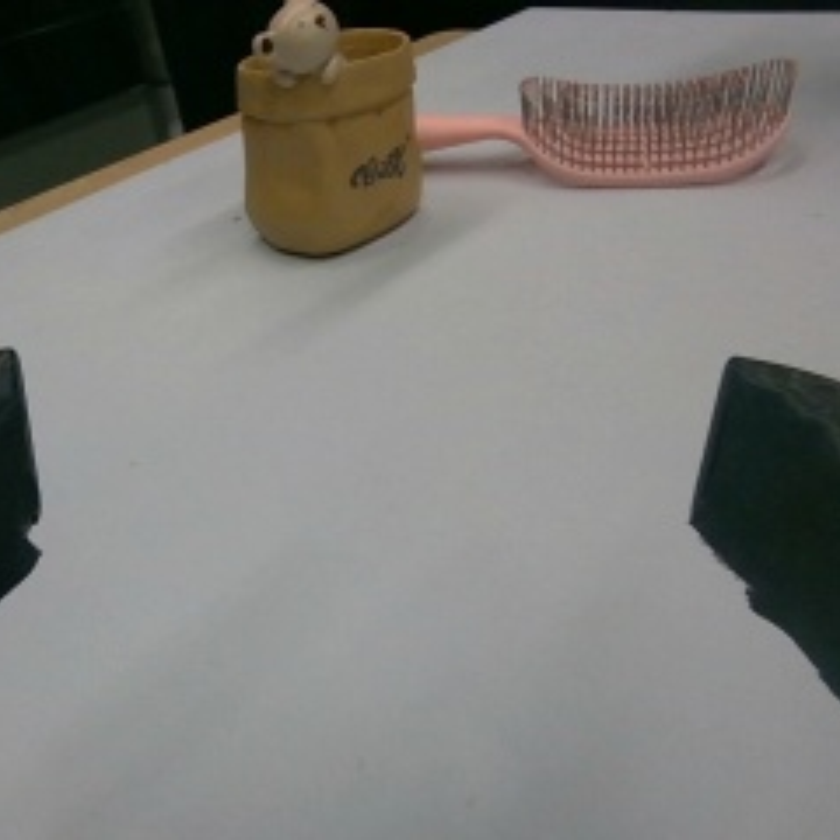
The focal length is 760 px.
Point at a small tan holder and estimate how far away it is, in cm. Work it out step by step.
Pixel: (330, 131)
Edges: (245, 148), (410, 136)
Size in the image = √((410 - 245)² + (148 - 136)²) = 165 px
Real size ≈ 7.2 cm
Depth = focal length · real size / size in the image = 760 · 7.2 / 165 = 33.2 cm
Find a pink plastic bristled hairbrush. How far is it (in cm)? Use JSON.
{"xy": [684, 131], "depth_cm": 35.7}
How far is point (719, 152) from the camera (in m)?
0.350
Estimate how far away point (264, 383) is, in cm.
27.3
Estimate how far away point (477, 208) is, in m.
0.363
